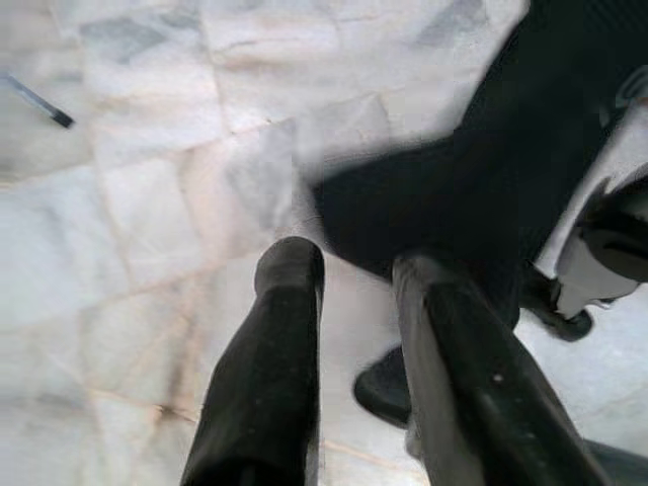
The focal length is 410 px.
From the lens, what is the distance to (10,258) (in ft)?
2.573

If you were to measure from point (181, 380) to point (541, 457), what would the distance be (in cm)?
72.0

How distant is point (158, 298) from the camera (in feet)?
2.446

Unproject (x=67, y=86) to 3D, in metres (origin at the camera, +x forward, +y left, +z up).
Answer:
(0.868, 0.558, 0.334)

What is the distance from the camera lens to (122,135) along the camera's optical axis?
2.746ft

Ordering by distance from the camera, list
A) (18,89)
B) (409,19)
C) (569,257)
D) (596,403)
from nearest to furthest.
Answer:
(569,257)
(596,403)
(18,89)
(409,19)

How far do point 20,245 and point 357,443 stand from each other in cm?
73.3

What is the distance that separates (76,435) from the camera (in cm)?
69.4

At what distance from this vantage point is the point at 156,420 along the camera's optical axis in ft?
2.280

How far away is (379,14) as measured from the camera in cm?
89.2

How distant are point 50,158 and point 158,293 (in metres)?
0.381

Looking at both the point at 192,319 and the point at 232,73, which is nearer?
the point at 192,319

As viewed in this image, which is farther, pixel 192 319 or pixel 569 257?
pixel 192 319

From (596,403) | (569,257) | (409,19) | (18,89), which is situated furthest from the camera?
(409,19)

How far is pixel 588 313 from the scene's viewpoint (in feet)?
2.167

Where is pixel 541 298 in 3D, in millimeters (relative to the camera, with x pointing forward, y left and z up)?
(670, -348, -91)

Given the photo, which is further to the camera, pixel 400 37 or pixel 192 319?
pixel 400 37

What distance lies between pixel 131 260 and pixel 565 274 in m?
0.708

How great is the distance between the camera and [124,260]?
0.766 m

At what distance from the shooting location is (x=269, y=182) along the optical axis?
798mm

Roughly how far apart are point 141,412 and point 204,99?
2.002 feet

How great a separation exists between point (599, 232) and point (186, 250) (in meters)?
0.645

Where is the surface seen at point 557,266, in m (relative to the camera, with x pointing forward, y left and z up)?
(0.483, -0.270, -0.028)
